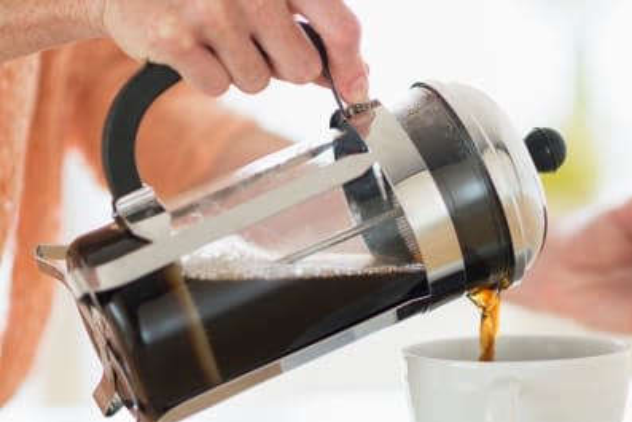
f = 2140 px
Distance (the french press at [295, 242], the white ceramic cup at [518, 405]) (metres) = 0.120
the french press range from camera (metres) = 0.895
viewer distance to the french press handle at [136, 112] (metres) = 0.889
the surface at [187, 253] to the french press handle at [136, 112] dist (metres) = 0.066
